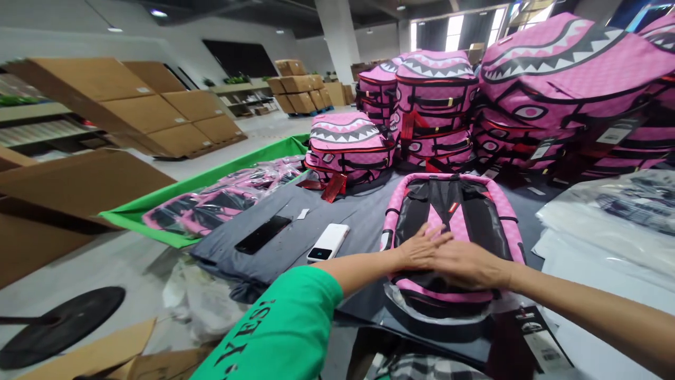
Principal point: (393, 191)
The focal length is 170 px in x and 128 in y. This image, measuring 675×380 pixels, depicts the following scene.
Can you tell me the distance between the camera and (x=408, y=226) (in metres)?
0.48

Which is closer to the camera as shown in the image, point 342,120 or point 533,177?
point 533,177

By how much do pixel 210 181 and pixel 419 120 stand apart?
1.90 m

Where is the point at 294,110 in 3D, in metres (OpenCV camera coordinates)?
(-3.046, -3.315, 5.109)

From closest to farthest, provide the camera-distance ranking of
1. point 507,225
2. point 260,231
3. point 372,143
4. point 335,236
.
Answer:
point 507,225, point 335,236, point 260,231, point 372,143

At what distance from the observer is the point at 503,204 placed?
46.6 cm

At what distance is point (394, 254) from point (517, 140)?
691 millimetres

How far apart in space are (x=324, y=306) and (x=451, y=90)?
0.78m

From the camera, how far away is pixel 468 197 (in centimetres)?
51.7

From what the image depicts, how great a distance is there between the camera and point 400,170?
2.736 feet

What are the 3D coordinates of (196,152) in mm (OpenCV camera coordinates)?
(-4068, -1049, 3420)

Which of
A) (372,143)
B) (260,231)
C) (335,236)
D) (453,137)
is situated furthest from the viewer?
(372,143)

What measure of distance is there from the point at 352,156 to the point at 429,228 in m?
0.43

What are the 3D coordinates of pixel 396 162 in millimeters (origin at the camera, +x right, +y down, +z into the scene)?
(20, -207, 891)

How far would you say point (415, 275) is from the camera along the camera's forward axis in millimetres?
362

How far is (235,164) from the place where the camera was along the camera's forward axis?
1.66m

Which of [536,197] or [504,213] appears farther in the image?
[536,197]

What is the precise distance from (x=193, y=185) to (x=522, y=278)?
216.1 centimetres

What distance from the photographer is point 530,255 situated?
43.8 centimetres

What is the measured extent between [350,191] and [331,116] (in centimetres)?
51.6

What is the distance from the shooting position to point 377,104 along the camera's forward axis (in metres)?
0.94

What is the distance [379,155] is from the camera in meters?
0.65
